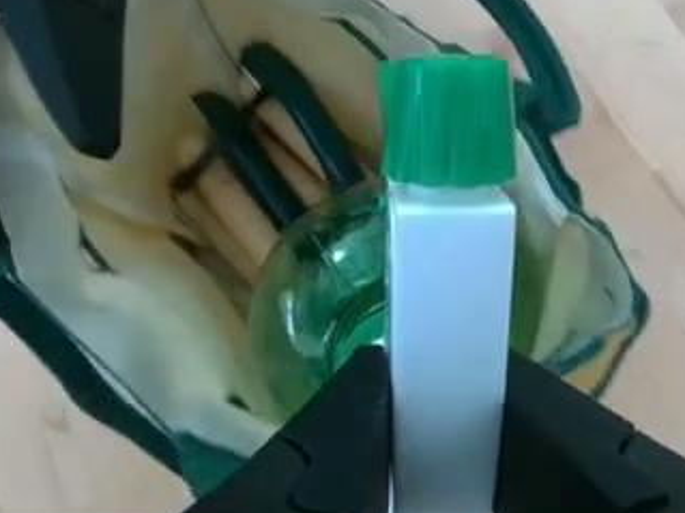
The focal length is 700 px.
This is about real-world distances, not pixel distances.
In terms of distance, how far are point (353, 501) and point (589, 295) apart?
0.094 m

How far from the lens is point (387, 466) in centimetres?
8.7

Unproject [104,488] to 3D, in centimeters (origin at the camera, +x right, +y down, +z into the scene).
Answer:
(-10.6, 10.3, 31.2)

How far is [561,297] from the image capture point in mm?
139

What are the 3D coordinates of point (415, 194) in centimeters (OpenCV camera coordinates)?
(0.9, -0.7, 8.2)

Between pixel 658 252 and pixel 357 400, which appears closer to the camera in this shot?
pixel 357 400

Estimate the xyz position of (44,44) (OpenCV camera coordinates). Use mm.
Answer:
(-57, -41, 134)

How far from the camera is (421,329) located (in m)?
0.084

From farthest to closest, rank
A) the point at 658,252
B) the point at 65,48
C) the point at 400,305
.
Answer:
the point at 658,252
the point at 65,48
the point at 400,305

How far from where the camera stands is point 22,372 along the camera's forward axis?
0.335m

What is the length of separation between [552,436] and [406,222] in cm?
2.8

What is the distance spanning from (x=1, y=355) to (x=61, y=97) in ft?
0.803

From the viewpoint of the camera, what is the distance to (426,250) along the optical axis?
8.1 centimetres

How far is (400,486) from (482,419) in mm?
14

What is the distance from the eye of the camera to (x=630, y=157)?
0.949 ft

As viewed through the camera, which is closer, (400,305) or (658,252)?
(400,305)

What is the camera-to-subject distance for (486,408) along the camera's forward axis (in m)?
0.087

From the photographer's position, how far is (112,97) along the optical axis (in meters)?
0.146

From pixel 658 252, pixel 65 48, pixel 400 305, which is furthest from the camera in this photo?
pixel 658 252

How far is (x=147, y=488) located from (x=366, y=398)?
25.4 centimetres

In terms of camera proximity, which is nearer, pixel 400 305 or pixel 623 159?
pixel 400 305

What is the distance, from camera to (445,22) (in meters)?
0.323

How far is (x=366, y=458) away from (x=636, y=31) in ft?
0.954
